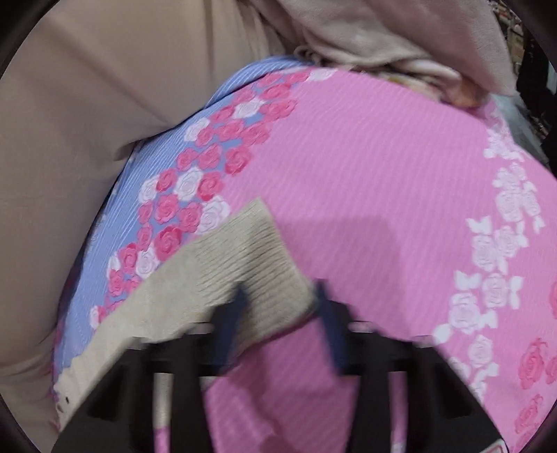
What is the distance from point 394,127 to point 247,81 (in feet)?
0.688

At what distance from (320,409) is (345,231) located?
118 millimetres

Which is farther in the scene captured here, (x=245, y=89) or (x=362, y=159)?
(x=245, y=89)

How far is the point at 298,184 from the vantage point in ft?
0.529

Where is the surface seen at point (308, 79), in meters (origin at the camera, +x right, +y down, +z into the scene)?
(0.033, -0.194, 0.215)

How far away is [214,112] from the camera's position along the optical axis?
0.777 ft

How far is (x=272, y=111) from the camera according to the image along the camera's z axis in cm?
20.5

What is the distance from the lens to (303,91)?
206mm

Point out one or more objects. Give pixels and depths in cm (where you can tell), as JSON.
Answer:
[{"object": "beige blanket", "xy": [383, 35]}, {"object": "cover", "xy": [383, 195], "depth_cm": 13.8}]

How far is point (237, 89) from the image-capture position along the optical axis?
0.246 metres

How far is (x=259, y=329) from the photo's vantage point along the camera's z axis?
0.122 m

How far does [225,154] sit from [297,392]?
8.34 inches

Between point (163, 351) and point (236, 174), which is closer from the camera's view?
point (163, 351)

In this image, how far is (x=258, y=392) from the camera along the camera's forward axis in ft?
0.370

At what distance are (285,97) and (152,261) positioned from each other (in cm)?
22.8

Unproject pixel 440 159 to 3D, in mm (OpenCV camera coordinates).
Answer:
(129, -62, 131)

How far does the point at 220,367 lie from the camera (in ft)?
0.214
